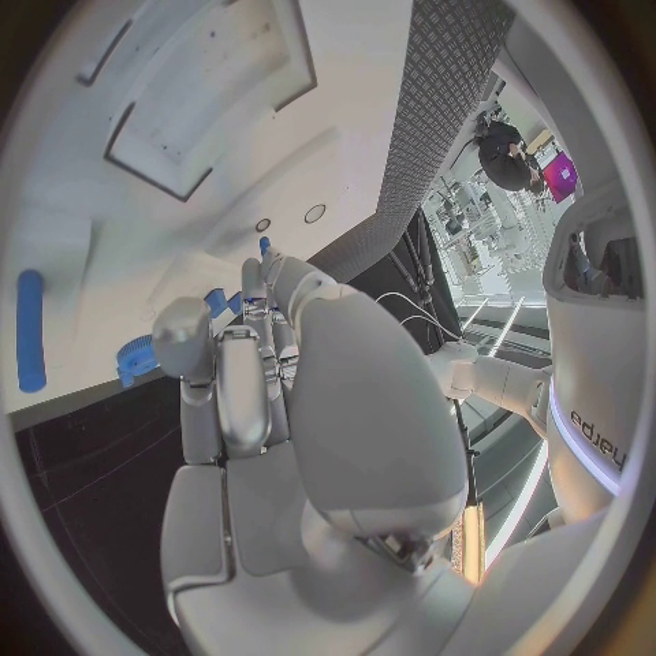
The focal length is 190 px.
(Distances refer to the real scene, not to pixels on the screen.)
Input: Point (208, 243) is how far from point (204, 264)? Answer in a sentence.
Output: The estimated distance from point (208, 243) to point (204, 264) is 2.1 cm.
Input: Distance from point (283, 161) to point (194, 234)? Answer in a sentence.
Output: A straight line from point (194, 234) to point (283, 161) would be 6.6 cm long.
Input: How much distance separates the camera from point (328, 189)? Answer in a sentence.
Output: The photo places point (328, 189) at a depth of 14.3 cm.
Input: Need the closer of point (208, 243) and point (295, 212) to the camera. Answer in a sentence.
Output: When point (208, 243) and point (295, 212) are compared by distance to the camera, the closer is point (208, 243).
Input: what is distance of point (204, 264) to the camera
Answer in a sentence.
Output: Point (204, 264) is at a depth of 12.5 cm.
